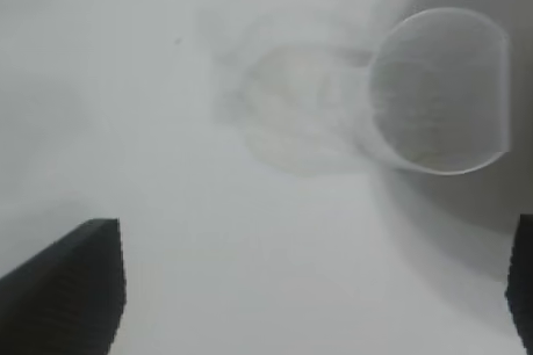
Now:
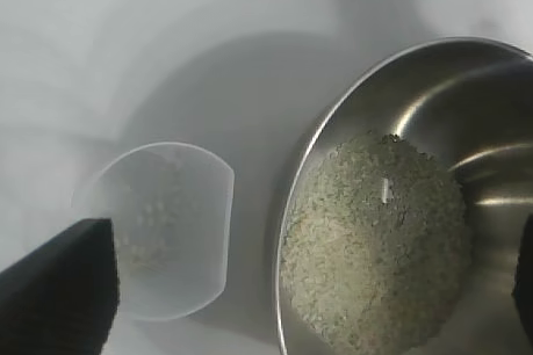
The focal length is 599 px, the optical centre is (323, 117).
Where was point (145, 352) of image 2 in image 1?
[422, 250]
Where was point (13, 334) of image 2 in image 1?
on the gripper
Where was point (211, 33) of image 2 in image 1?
out of view
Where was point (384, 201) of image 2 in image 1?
out of view
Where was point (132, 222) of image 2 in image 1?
[399, 124]
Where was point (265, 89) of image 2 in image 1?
out of view
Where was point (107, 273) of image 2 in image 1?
on the gripper
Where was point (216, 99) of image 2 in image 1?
[467, 7]
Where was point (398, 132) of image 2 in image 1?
out of view
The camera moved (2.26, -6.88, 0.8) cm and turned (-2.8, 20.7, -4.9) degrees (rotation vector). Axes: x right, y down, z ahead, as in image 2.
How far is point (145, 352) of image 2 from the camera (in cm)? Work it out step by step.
In image 1: (422, 250)
Lens distortion: small
Corrected for the turn = (422, 250) rotated by (2.8, -20.7, 4.9) degrees = (193, 219)
Parallax in y = 219 − 352 = -133 px
Pixels from centre = 219 − 117 = 102 px
Depth = (focal length × move down − pixels from centre × move ahead) ÷ parallax = (599 × (-6.88) − 102 × 0.8) ÷ (-133) = (-4121.12 − 81.6) ÷ (-133) = -4202.72 ÷ (-133) = 31.6 cm
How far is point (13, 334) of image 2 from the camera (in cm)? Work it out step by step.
In image 1: it moves with the camera, so can't triangulate
Estimated depth ≈ 8.4 cm
